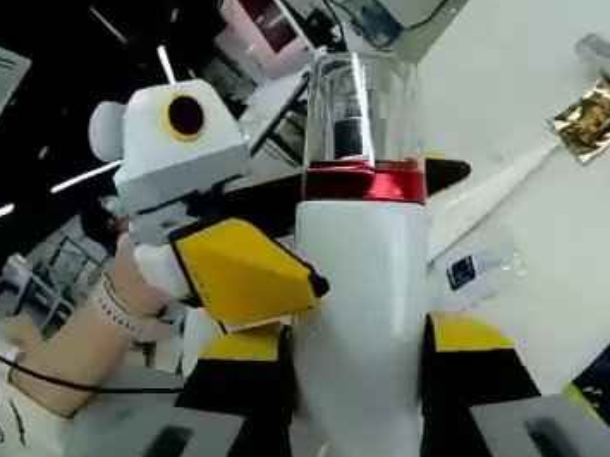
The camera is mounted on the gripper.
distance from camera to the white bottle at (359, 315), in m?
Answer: 0.091
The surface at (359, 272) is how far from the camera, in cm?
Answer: 9.1
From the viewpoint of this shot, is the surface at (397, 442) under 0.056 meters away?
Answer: no
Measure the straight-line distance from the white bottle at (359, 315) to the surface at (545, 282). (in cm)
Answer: 16.3
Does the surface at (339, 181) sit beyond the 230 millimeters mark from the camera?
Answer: no
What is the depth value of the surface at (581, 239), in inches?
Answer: 7.0
